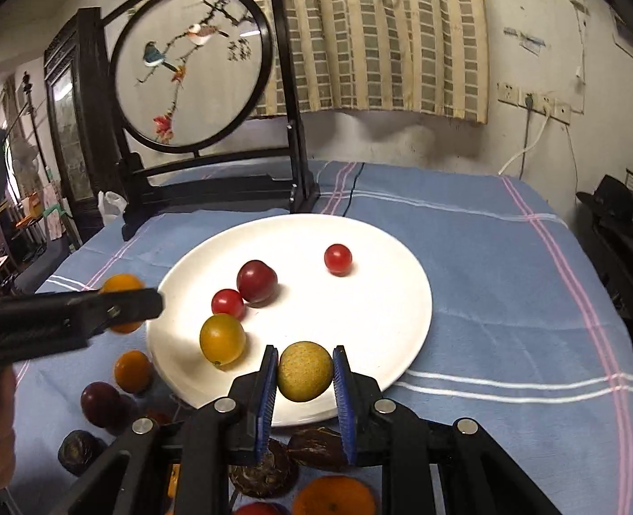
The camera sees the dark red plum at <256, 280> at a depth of twenty-four centimetres.
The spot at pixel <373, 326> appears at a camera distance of twenty-three centimetres.
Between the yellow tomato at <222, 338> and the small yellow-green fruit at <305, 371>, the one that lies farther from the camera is the yellow tomato.
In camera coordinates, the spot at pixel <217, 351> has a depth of nineteen centimetres.
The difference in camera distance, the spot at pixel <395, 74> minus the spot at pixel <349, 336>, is fifty-four centimetres.
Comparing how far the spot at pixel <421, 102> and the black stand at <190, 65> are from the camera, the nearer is the black stand at <190, 65>.
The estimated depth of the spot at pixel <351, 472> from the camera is thirteen centimetres.
